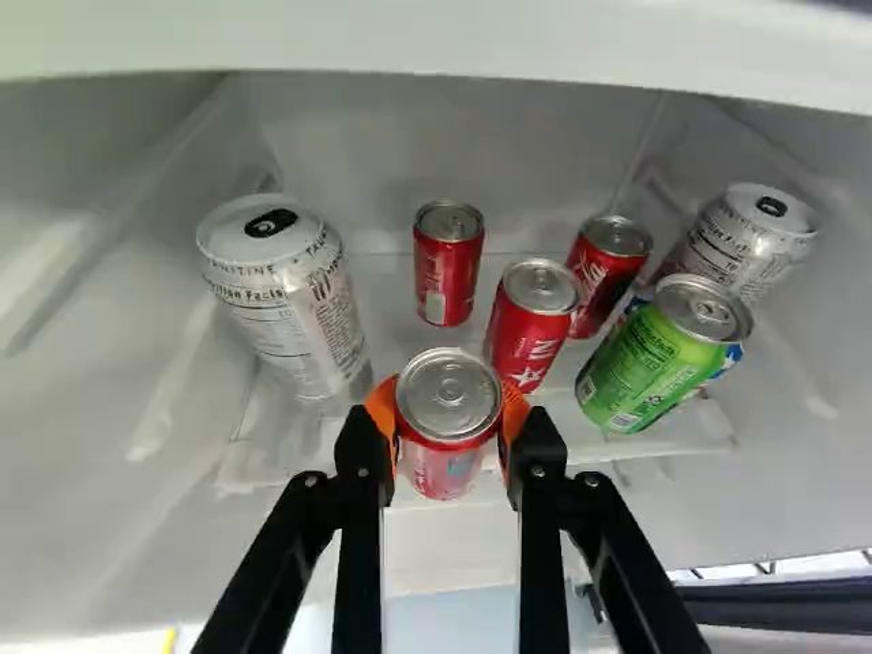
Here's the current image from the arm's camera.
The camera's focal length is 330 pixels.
Jaw opening for the green can near <673, 344>? (in cm) Use a full sentence.
A gripper closing on the green can near <673, 344> needs an opening of about 5.3 cm.
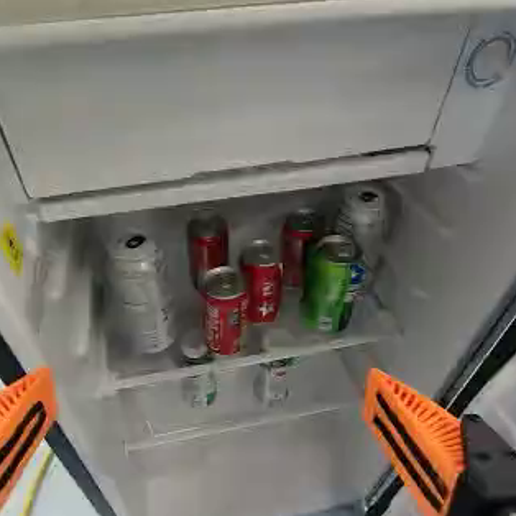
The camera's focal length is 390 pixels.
Jaw opening for the red can near <224, 291>? (in cm) Use a full sentence.
A gripper closing on the red can near <224, 291> needs an opening of about 4.7 cm.
